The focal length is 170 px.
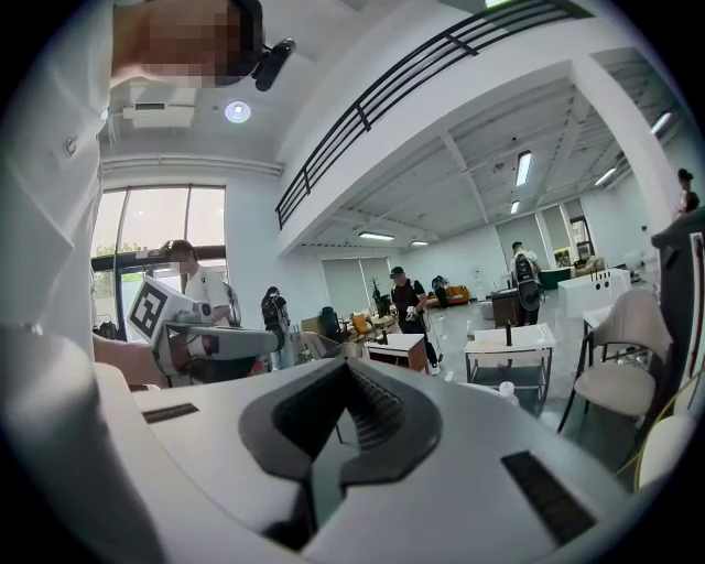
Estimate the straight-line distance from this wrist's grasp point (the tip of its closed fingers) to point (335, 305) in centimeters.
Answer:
479.9

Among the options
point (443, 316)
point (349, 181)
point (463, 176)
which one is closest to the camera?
point (349, 181)

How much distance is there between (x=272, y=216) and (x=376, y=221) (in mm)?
2659

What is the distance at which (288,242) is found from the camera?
3.32 metres

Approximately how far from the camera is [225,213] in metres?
3.19

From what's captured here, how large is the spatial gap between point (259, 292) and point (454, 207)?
5.06 meters

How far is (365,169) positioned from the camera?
1.65m

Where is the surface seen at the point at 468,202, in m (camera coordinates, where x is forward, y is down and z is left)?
(3.293, -1.802, -2.819)

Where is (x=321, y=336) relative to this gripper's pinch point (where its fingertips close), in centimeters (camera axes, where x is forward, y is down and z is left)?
(156.7, 57.5, 31.2)

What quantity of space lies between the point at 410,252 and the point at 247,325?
574.5 centimetres

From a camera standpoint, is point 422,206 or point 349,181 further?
point 422,206

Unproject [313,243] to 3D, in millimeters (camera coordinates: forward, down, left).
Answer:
(4404, -904, 1036)

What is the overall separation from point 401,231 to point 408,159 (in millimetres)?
2840

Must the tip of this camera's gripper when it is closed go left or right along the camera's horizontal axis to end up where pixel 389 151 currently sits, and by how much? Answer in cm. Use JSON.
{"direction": "right", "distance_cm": 38.6}

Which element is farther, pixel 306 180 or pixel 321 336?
pixel 306 180

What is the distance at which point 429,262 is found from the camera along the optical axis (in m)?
5.80

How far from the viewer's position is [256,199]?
12.148 feet

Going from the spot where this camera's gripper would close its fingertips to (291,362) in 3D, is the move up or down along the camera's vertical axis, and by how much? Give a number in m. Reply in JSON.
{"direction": "down", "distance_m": 1.534}

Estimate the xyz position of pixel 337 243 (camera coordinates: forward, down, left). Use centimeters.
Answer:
(491.4, -99.8, 41.4)

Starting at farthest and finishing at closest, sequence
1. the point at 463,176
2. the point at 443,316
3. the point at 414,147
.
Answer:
the point at 443,316 > the point at 463,176 > the point at 414,147

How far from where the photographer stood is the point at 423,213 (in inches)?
144.61

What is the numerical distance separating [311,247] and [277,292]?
6.417 feet

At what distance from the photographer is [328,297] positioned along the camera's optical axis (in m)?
4.68

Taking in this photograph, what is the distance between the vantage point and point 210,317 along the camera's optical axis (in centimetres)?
20.2

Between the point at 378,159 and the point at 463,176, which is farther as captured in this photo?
the point at 463,176

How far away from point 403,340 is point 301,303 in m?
2.94

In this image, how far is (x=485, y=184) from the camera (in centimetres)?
256.5
